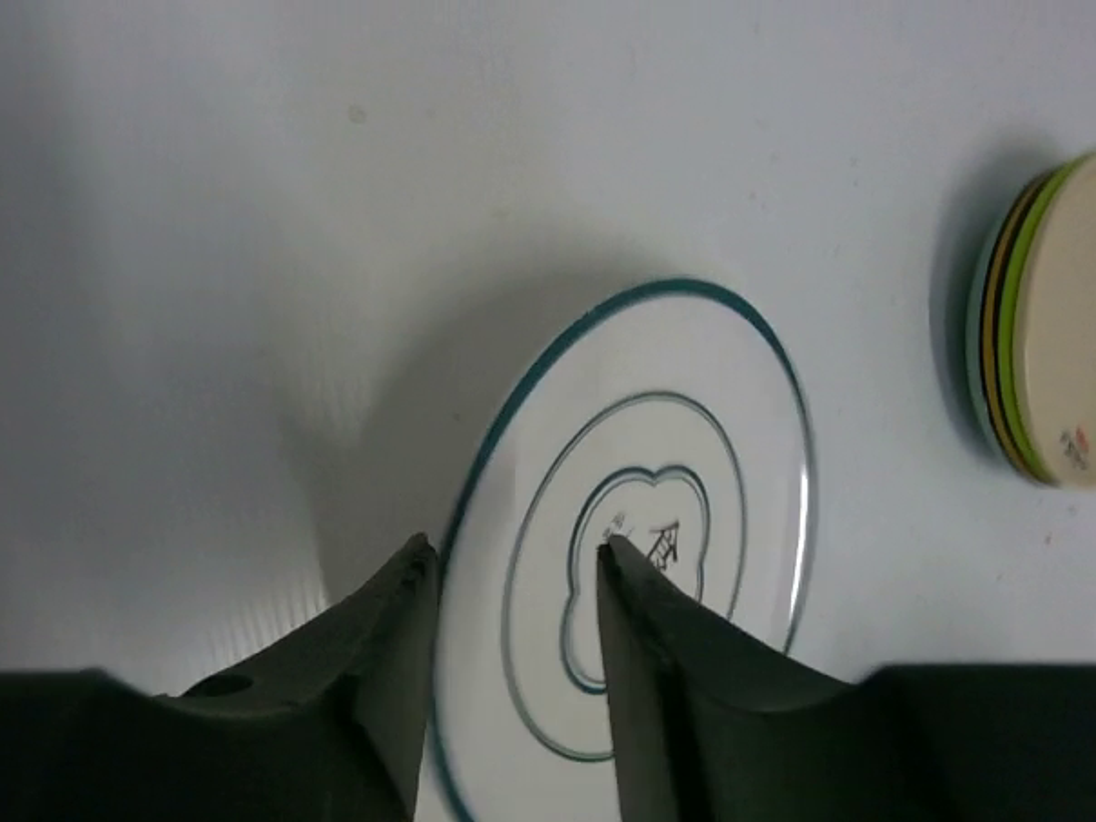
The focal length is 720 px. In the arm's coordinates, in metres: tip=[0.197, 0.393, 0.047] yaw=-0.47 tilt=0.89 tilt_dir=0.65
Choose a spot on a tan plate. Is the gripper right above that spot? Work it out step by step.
Tan plate: pixel (1053, 349)
Where the gripper would land: (423, 515)
Gap right in the image ≈ 0.291 m
Gap up in the image ≈ 0.051 m
Image right, in the arm's axes = (cos(yaw), sin(yaw)) = (cos(-0.47), sin(-0.47)) = (0.892, -0.453)
Image up, in the arm's axes = (-sin(yaw), cos(yaw)) = (0.453, 0.892)
Move = gap right * image right + gap up * image up = 0.291 * (0.892, -0.453) + 0.051 * (0.453, 0.892) = (0.283, -0.086) m
New position = tip + move = (0.197, 0.393) + (0.283, -0.086) = (0.480, 0.307) m
Length of the move = sqrt(0.283^2 + (-0.086)^2) = 0.296 m
Lined up (within 0.02 m)? 0.296 >= 0.02, so no
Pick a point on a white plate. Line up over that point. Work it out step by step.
White plate: pixel (654, 427)
Where the gripper would land: (423, 515)
Gap right in the image ≈ 0.080 m
Gap up in the image ≈ 0.022 m
Image right, in the arm's axes = (cos(yaw), sin(yaw)) = (cos(-0.47), sin(-0.47)) = (0.892, -0.453)
Image up, in the arm's axes = (-sin(yaw), cos(yaw)) = (0.453, 0.892)
Move = gap right * image right + gap up * image up = 0.080 * (0.892, -0.453) + 0.022 * (0.453, 0.892) = (0.081, -0.017) m
New position = tip + move = (0.197, 0.393) + (0.081, -0.017) = (0.278, 0.376) m
Length of the move = sqrt(0.081^2 + (-0.017)^2) = 0.083 m
Lined up to begin with (within 0.02 m)? 0.083 >= 0.02, so no
